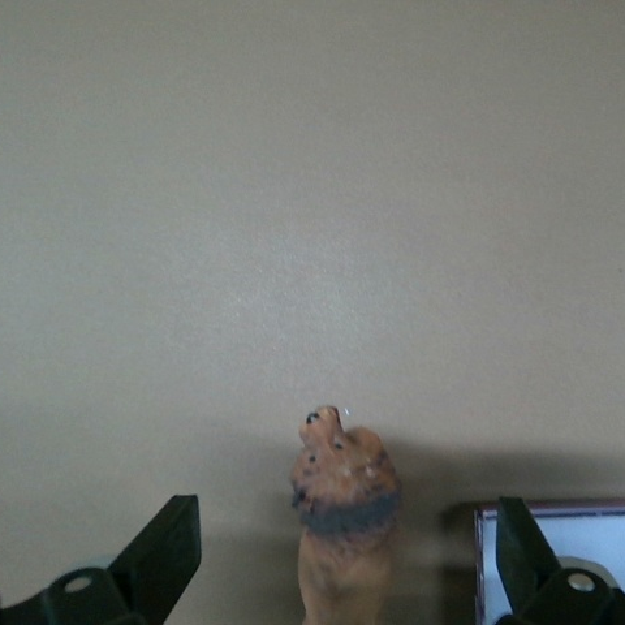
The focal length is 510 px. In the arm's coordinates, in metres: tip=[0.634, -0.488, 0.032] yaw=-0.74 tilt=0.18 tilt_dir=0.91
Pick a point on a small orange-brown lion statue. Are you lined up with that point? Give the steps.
Small orange-brown lion statue: pixel (343, 521)
Where the gripper would land: (350, 508)
Error right in the picture ~ 0.001 m
Error up in the picture ~ 0.003 m
Picture right, in the arm's axes = (cos(yaw), sin(yaw)) = (cos(-0.74), sin(-0.74)) = (0.738, -0.674)
Picture up, in the arm's axes = (-sin(yaw), cos(yaw)) = (0.674, 0.738)
Move = error right * picture right + error up * picture up = 0.001 * (0.738, -0.674) + 0.003 * (0.674, 0.738) = (0.003, 0.002) m
Target = tip + move = (0.634, -0.488) + (0.003, 0.002) = (0.637, -0.486) m
Distance to move = sqrt(0.003**2 + 0.002**2) = 0.004 m
Lined up (within 0.02 m)? 0.004 < 0.02, so yes
